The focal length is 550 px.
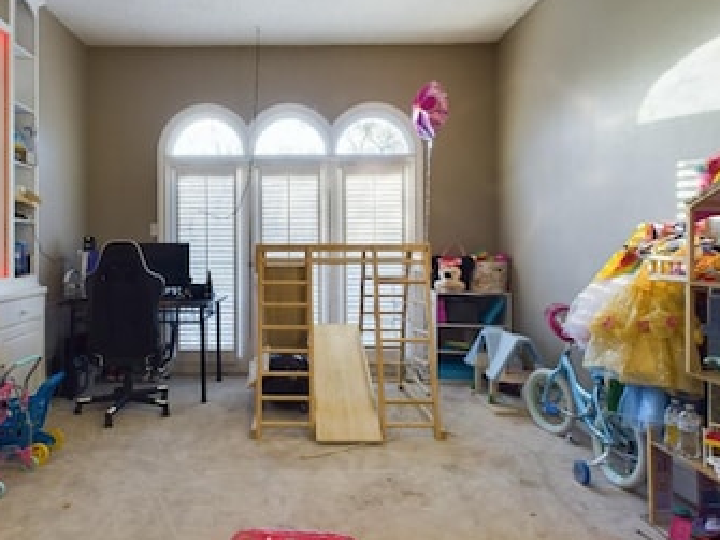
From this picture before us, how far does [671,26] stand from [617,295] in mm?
1482

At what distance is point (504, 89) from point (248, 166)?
7.86 feet

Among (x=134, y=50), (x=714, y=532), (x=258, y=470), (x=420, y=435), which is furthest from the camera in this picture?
(x=134, y=50)

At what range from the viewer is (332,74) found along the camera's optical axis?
5249 millimetres

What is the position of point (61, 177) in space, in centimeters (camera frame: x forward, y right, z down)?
(435, -253, -78)

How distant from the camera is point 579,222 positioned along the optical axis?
13.0ft

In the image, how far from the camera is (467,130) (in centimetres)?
542

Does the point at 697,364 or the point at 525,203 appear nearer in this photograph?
the point at 697,364

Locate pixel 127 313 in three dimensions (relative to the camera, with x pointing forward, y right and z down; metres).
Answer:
(3.57, -1.60, 0.30)

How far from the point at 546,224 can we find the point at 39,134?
3925 millimetres

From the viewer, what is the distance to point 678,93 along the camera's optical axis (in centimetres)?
301

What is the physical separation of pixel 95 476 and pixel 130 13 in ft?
11.7

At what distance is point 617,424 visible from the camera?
2.90m

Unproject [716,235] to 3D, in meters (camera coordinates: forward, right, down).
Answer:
(2.31, 1.31, -0.12)

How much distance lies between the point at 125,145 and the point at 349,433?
3445 mm

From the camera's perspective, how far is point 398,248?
11.7 feet

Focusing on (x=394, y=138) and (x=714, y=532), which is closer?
(x=714, y=532)

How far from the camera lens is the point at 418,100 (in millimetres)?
4392

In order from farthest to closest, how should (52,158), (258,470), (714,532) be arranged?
(52,158) → (258,470) → (714,532)

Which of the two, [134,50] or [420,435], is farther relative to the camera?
[134,50]

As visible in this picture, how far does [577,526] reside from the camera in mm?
2449

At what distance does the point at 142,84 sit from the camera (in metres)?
5.00

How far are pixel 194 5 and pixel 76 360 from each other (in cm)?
292
